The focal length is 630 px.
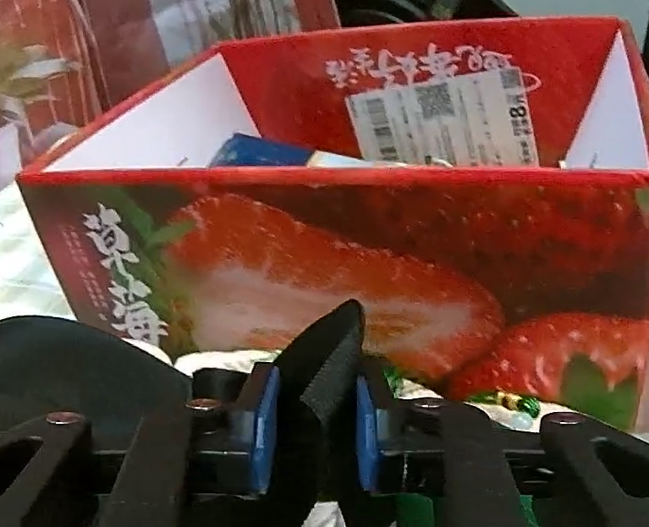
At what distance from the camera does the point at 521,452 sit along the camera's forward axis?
85 millimetres

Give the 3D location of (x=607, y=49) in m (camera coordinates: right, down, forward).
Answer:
(0.184, -0.136, 0.363)

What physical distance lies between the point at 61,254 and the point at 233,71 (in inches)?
8.82

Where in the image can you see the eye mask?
(328, 355)

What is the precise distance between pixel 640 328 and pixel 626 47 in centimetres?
18.0

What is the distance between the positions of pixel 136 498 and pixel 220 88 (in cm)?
43.3

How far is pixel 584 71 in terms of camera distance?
0.377 metres

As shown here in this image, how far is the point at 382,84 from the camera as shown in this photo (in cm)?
43.8

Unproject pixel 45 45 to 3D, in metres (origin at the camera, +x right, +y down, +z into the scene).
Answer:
(-0.361, -0.278, 0.725)

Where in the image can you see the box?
(345, 262)

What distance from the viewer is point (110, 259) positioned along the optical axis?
0.309m

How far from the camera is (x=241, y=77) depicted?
47.8 cm

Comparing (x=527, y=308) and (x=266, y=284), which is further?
(x=266, y=284)

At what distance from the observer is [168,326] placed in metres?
0.322

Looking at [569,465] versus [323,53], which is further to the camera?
[323,53]

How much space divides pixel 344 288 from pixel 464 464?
0.597ft

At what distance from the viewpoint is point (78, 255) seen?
0.319 meters

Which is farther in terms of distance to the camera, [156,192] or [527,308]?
[156,192]

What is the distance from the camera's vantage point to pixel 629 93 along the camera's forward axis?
27.4cm
